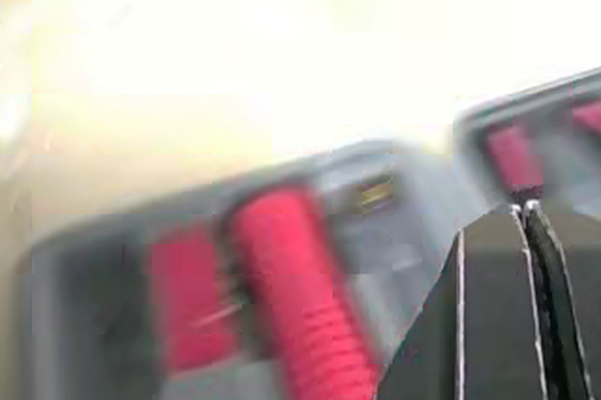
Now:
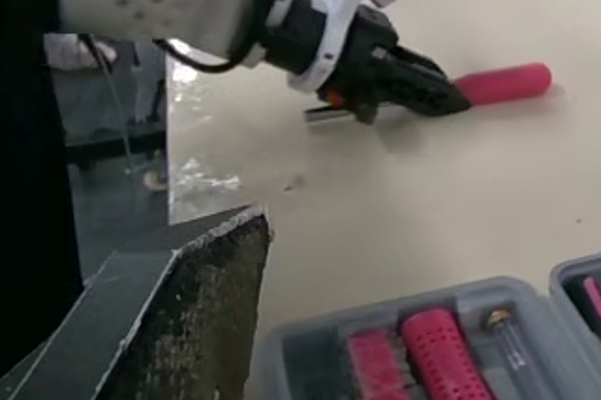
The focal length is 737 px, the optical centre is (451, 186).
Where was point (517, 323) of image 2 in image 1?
[400, 204]
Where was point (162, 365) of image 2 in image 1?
on the gripper
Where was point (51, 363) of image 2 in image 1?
on the gripper
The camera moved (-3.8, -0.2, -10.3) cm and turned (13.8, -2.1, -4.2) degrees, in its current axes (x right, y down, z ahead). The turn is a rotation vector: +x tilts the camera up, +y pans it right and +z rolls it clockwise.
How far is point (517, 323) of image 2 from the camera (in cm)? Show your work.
Same point in image 1: (400, 204)
Lens distortion: small
Without the rotation = (400, 204) rotated by (-13.8, 2.1, 4.2) degrees = (418, 383)
Parallax in x = 418 − 517 = -99 px
Pixels from centre = 418 − 451 = -33 px
Depth = (focal length × move right − pixels from centre × move ahead) ÷ parallax = (737 × (-3.8) − (-33) × (-10.3)) ÷ (-99) = (-2800.6 − 339.9) ÷ (-99) = -3140.5 ÷ (-99) = 31.7 cm
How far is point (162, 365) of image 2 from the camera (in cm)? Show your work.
Same point in image 1: it moves with the camera, so can't triangulate
Estimated depth ≈ 6.8 cm
